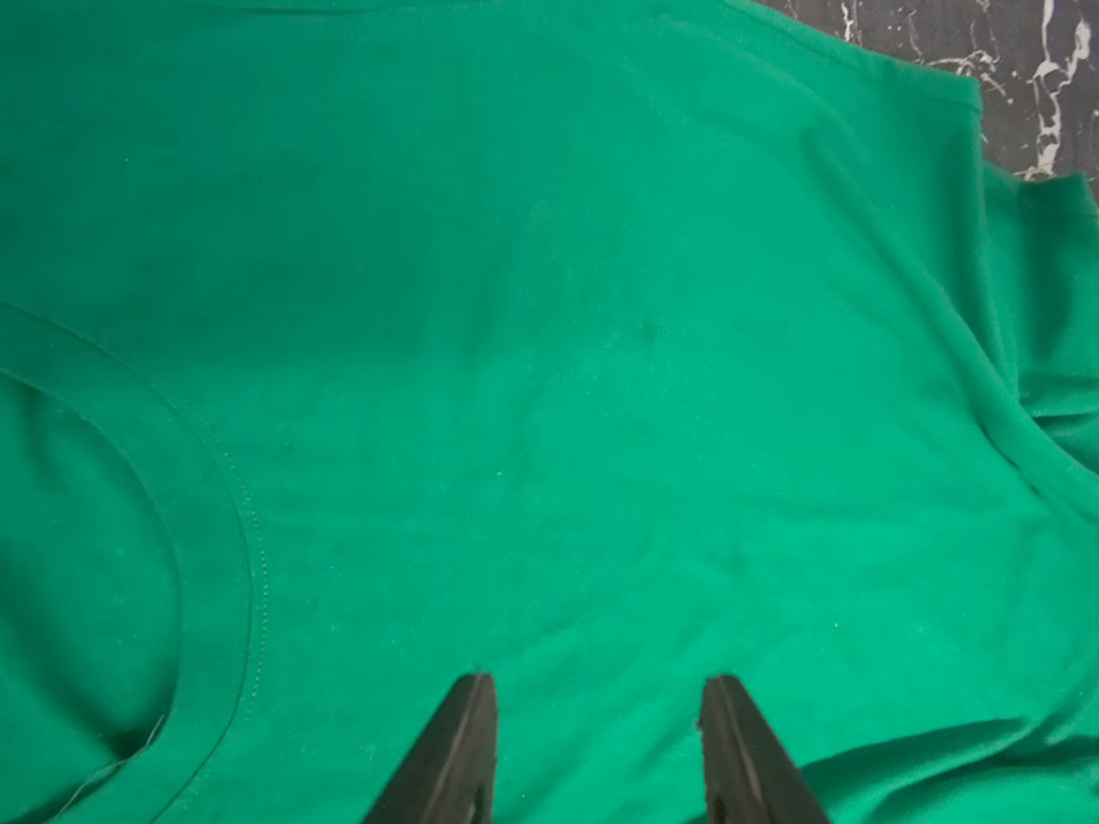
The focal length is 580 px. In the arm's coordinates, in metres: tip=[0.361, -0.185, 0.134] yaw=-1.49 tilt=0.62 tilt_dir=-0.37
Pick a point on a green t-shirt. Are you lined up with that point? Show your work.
Green t-shirt: at (406, 306)
Where the gripper would land if lowered vertically: (505, 555)
Offset right in the image ≈ -0.036 m
Offset up in the image ≈ 0.083 m
Image right, in the arm's axes = (cos(yaw), sin(yaw)) = (cos(-1.49), sin(-1.49)) = (0.081, -0.997)
Image up, in the arm's axes = (-sin(yaw), cos(yaw)) = (0.997, 0.081)
Move = offset right × image right + offset up × image up = -0.036 × (0.081, -0.997) + 0.083 × (0.997, 0.081) = (0.080, 0.043) m
Target = tip + move = (0.361, -0.185) + (0.080, 0.043) = (0.441, -0.142) m
Distance to move = √(0.080² + 0.043²) = 0.091 m
Lined up (within 0.02 m)? 0.091 ≥ 0.02, so no
